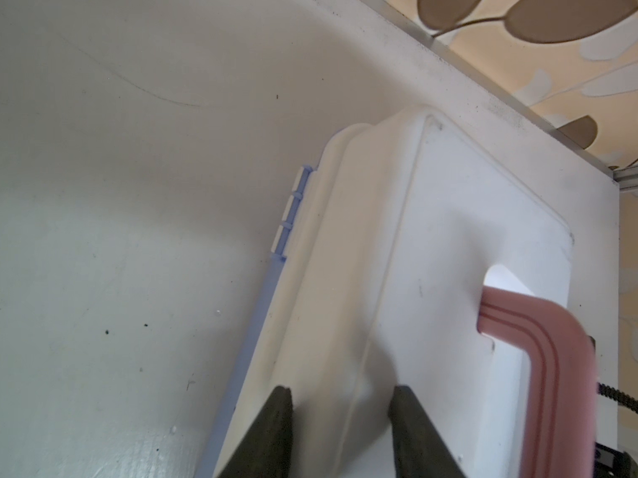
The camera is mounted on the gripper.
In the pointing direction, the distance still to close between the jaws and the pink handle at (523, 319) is 11 mm.
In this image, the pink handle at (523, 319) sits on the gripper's right.
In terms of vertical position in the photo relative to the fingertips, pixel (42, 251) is further up.
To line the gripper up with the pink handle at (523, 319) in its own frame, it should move 62 mm to the right and 24 mm up.
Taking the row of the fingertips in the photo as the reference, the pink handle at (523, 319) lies above it.
